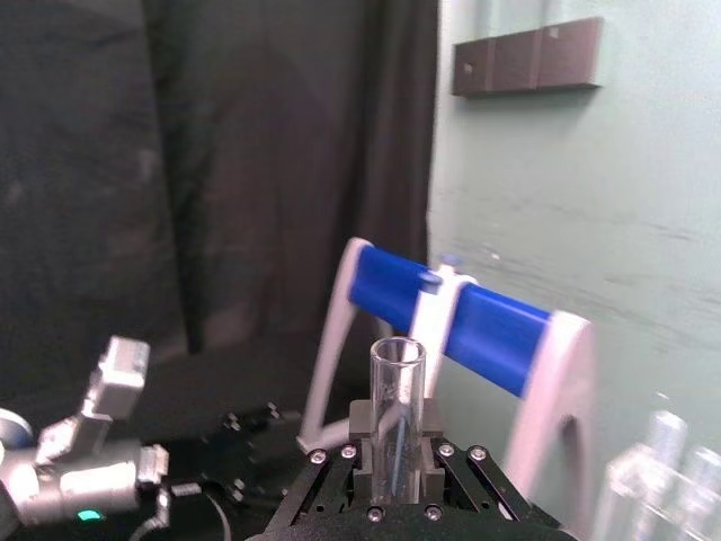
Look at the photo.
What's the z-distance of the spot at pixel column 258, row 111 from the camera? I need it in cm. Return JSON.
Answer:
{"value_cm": 74.2}
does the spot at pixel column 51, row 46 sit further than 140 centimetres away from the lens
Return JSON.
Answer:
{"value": false}
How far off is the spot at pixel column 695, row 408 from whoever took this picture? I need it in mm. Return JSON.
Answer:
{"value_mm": 605}
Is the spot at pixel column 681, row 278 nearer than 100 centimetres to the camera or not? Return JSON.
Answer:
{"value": true}
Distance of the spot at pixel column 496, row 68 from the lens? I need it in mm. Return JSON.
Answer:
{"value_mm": 718}
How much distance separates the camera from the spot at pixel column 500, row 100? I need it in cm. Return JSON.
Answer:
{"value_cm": 76.2}
